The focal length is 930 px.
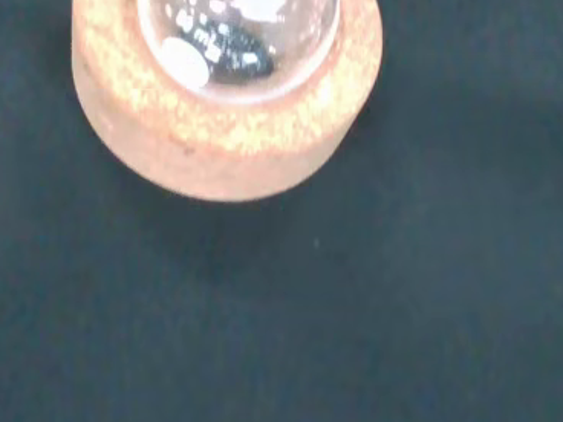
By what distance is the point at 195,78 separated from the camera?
0.227 metres

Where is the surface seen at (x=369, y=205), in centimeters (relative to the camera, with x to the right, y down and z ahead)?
(2.5, -0.2, 26.0)

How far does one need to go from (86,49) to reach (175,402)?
8.8 centimetres

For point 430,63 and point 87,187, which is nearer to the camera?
point 87,187

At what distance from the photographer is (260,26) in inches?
8.85

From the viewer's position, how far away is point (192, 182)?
0.242 m

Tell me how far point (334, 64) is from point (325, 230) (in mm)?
45

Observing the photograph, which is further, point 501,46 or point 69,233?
point 501,46

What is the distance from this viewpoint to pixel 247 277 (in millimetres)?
245

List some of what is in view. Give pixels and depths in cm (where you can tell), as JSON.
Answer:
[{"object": "cork ring", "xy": [227, 135]}, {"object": "bulb", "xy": [239, 12], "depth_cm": 22.2}]

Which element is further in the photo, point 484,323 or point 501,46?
point 501,46

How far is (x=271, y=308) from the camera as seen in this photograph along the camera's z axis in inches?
9.57

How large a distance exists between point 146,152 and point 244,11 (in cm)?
4.3

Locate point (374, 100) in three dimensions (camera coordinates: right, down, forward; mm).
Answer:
(27, -33, 272)

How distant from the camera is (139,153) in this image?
239mm

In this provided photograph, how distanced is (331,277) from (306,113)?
1.80 inches

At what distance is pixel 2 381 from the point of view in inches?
8.79

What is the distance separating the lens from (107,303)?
23.5cm
